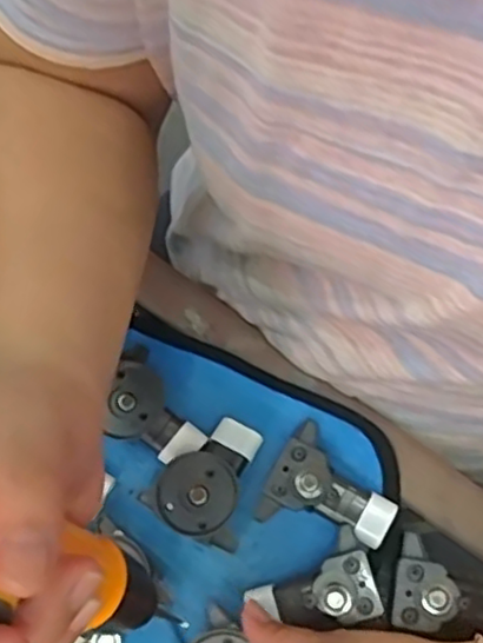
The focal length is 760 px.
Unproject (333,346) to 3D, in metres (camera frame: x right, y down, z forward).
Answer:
(0.047, 0.014, 0.381)

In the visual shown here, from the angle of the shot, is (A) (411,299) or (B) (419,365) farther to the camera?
(B) (419,365)

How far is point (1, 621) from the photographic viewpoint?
0.606 ft

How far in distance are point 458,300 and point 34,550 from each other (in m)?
0.182

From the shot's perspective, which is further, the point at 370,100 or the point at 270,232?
the point at 270,232

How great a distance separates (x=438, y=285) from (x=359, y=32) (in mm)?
95

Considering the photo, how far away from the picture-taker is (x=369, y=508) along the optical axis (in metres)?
0.373

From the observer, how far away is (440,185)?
0.854 feet

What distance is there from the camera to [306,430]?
0.391 meters

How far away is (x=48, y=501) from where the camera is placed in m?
0.180

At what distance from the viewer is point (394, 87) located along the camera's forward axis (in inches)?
9.90

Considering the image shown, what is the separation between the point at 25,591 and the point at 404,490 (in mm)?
256

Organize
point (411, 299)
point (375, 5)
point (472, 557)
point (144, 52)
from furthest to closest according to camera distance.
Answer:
1. point (472, 557)
2. point (144, 52)
3. point (411, 299)
4. point (375, 5)

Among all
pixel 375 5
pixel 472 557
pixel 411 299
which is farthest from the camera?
pixel 472 557

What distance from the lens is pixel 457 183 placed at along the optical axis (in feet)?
0.842

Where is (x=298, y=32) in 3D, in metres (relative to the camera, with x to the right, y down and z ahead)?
(0.018, -0.091, 0.252)

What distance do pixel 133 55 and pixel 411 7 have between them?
14.6 cm

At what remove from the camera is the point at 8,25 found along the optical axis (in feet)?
1.113

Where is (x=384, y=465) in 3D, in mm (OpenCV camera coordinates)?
(75, 76, 388)

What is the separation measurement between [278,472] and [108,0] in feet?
0.731

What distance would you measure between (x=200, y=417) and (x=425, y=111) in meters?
0.215

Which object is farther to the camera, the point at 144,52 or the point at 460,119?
the point at 144,52

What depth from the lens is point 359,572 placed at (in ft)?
1.165
